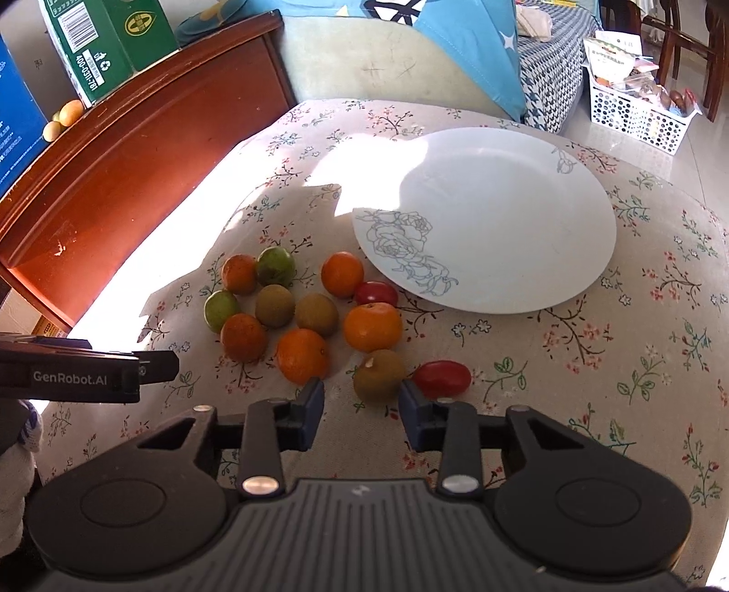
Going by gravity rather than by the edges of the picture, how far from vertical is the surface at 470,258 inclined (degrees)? 85 degrees
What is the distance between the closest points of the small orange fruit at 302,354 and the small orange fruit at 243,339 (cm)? 2.2 cm
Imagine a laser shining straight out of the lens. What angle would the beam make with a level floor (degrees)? 54 degrees
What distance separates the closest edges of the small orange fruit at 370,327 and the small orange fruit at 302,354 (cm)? 1.1 cm
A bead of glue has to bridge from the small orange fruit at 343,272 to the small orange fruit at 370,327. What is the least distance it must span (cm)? 2.5 cm
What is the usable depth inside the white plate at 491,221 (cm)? 1.3 cm
